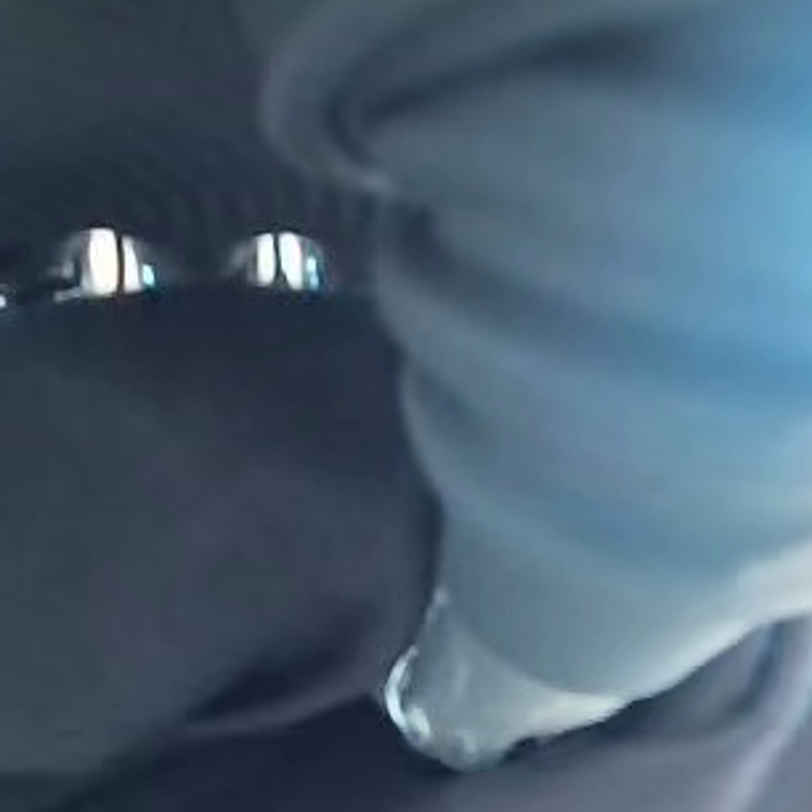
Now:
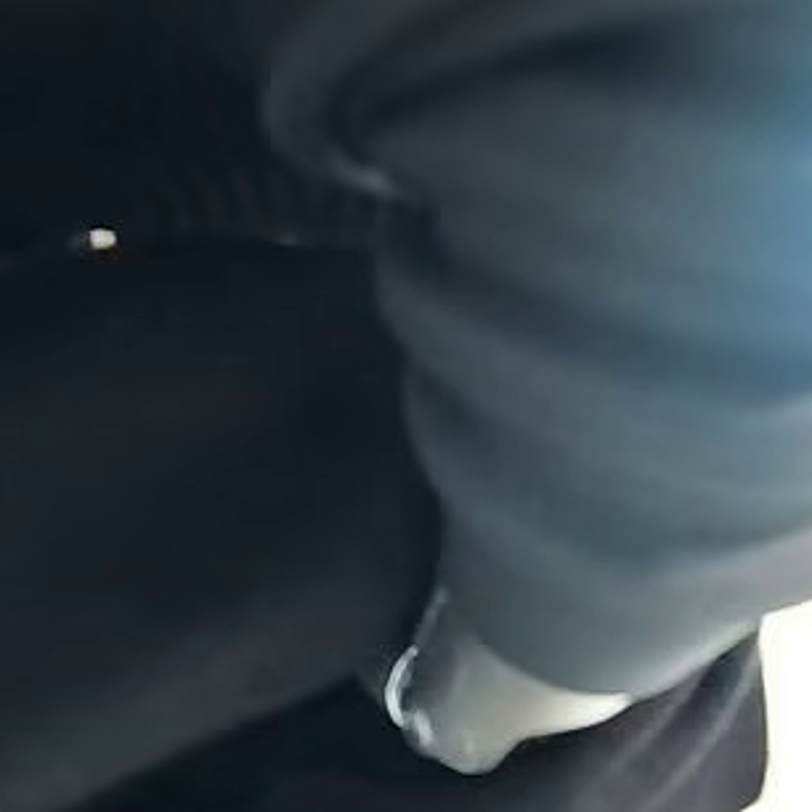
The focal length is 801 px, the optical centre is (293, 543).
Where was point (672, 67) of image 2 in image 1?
on the gripper
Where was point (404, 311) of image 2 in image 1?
on the gripper
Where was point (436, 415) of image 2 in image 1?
on the gripper
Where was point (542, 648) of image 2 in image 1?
on the gripper
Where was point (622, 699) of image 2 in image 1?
on the gripper
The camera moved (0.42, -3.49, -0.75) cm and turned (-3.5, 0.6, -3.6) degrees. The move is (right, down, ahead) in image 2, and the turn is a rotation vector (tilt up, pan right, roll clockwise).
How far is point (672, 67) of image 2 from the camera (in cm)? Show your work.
In image 1: it moves with the camera, so can't triangulate
Estimated depth ≈ 4.3 cm
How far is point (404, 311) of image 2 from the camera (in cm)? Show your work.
In image 1: it moves with the camera, so can't triangulate
Estimated depth ≈ 6.3 cm
